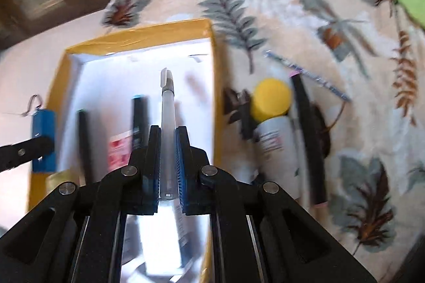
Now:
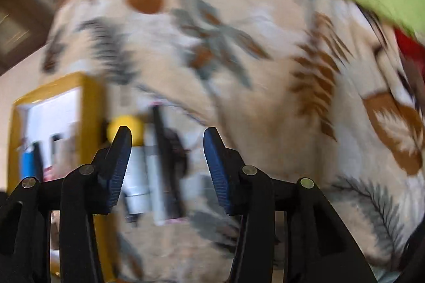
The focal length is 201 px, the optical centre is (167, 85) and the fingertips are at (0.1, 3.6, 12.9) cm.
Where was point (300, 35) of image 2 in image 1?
[395, 43]
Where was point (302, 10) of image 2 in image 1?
[393, 23]
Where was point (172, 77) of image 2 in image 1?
[309, 51]
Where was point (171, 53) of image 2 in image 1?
[304, 29]
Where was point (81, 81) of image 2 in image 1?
[210, 31]
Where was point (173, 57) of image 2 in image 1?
[307, 32]
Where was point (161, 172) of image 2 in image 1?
[305, 149]
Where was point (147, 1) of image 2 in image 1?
out of view
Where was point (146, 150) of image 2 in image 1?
[293, 123]
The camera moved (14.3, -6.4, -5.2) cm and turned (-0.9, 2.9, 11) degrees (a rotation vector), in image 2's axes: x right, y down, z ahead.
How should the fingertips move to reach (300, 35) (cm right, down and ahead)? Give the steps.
In image 1: (395, 43)
Lens distortion: too large to triangulate
Depth ≈ 20.3 cm
Right of the camera ≈ 16.5 cm
Down from the camera ≈ -6.1 cm
From the fingertips = (right, down, depth) − fingertips = (16.5, -6.1, 20.3) − (0.1, 3.6, 12.9) = (16.4, -9.7, 7.4) cm
Between the fingers? no
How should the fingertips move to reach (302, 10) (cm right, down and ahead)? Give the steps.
In image 1: (393, 23)
Lens distortion: too large to triangulate
Depth ≈ 20.4 cm
Right of the camera ≈ 17.5 cm
Down from the camera ≈ -9.7 cm
From the fingertips = (right, down, depth) − fingertips = (17.5, -9.7, 20.4) − (0.1, 3.6, 12.9) = (17.4, -13.3, 7.5) cm
Between the fingers? no
